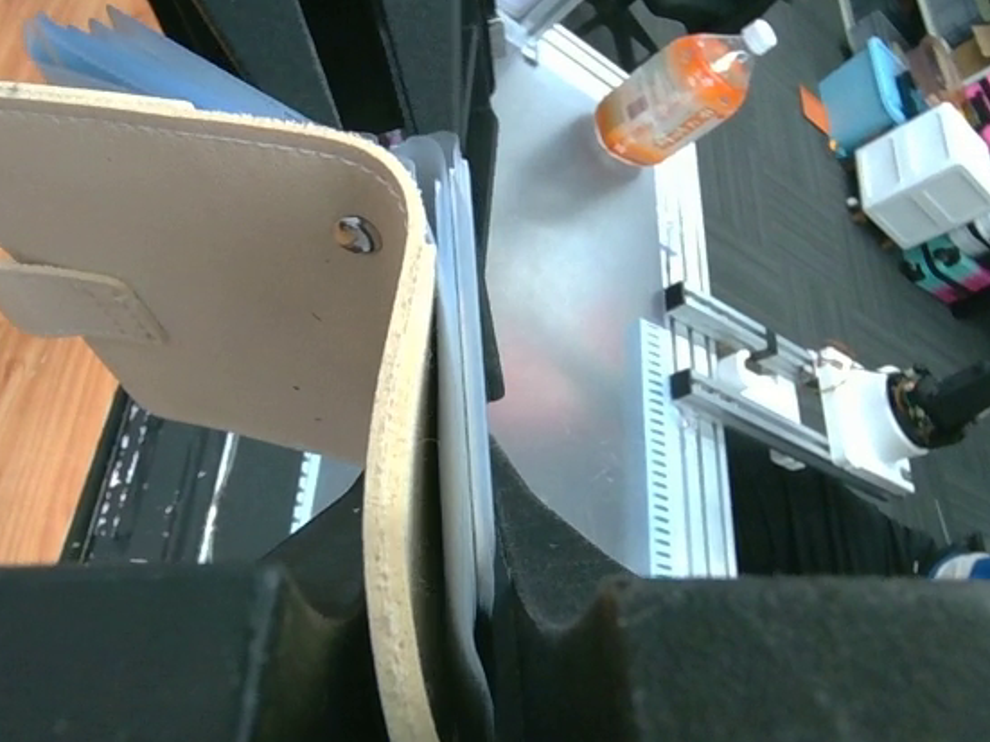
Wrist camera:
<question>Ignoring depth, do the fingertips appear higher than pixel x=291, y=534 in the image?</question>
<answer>Yes.</answer>
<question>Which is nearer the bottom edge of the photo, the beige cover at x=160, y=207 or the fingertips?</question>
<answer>The fingertips.</answer>
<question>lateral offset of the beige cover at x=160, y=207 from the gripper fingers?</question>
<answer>Left: 38 mm.</answer>
